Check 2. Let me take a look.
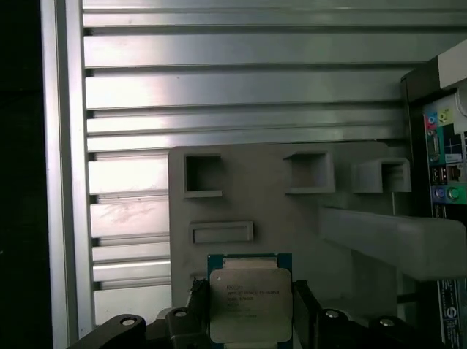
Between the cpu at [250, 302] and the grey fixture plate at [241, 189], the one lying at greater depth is the grey fixture plate.
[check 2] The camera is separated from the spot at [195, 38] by 11.1 inches.
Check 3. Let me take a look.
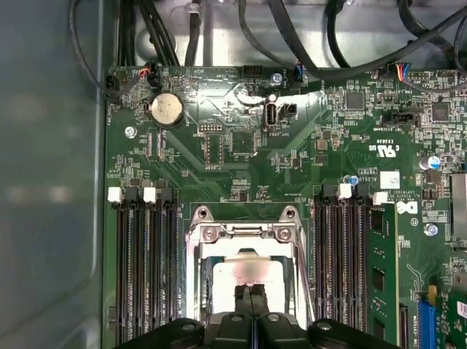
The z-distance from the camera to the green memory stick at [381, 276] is 6.5 inches.
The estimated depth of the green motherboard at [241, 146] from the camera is 7.4 inches.
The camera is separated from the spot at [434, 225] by 7.4 inches.
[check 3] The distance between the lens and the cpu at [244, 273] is 6.9 inches.
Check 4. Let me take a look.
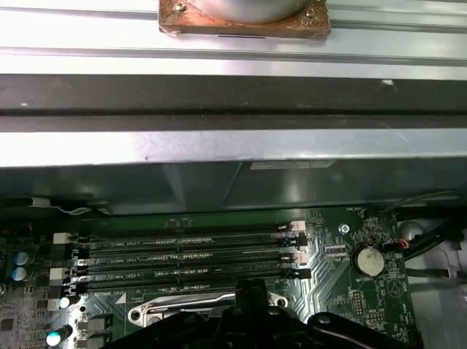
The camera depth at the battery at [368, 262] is 7.9 inches.
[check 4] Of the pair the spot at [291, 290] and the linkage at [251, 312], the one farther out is the spot at [291, 290].
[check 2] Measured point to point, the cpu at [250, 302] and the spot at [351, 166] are 7.5 inches apart.
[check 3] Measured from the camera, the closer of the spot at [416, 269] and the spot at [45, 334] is the spot at [45, 334].
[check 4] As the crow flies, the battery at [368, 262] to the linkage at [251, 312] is 5.0 inches.
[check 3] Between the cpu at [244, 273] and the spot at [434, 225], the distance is 5.1 inches.
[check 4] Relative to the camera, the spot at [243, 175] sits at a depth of 4.5 inches.
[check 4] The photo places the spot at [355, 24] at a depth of 11.4 inches.
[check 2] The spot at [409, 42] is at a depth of 12.0 inches.
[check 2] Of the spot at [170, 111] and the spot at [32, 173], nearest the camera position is the spot at [170, 111].
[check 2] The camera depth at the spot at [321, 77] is 11.5 inches.
